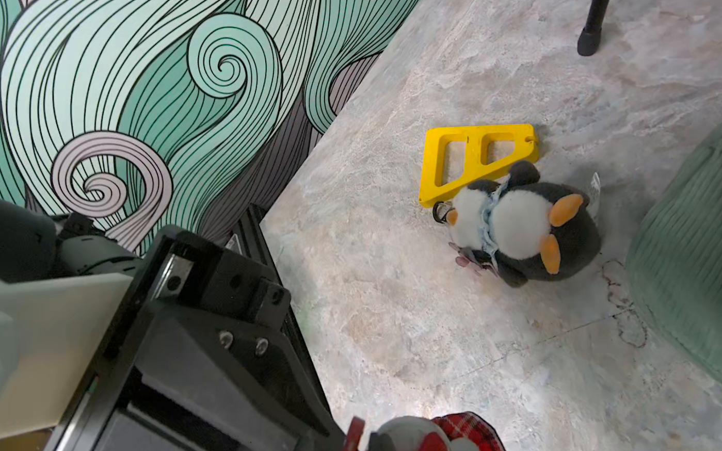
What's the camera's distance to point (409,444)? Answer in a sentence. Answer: The camera is separated from point (409,444) by 12.5 cm.
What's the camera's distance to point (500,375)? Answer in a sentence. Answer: The camera is separated from point (500,375) by 31.3 cm.
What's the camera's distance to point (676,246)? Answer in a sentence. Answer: The camera is separated from point (676,246) by 26.3 cm.
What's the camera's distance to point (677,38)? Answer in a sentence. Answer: The camera is separated from point (677,38) by 29.8 cm.
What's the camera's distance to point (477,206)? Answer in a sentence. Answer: The camera is separated from point (477,206) by 30.3 cm.
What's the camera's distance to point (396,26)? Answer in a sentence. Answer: The camera is separated from point (396,26) by 63.2 cm.
